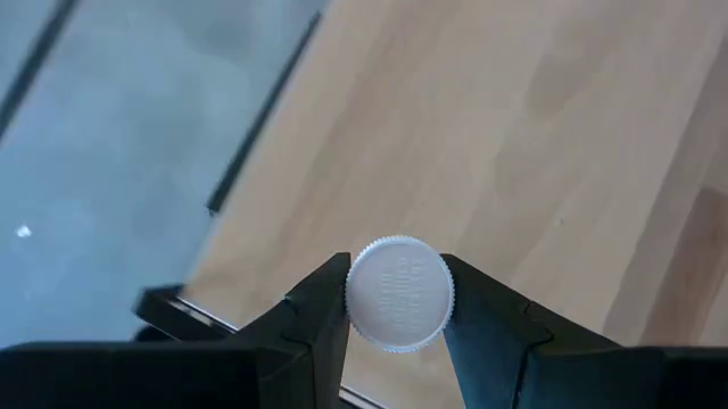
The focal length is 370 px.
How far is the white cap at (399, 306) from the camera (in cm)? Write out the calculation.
Physical span: about 2.5 cm
Opposite edges: (399, 236), (399, 351)
Apparent span = 351 - 236 = 115 px
Depth = focal length * physical span / apparent span = 370 * 2.5 / 115 = 8.0 cm
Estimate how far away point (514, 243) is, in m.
0.179
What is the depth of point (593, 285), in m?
0.175
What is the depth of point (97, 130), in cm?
83.4
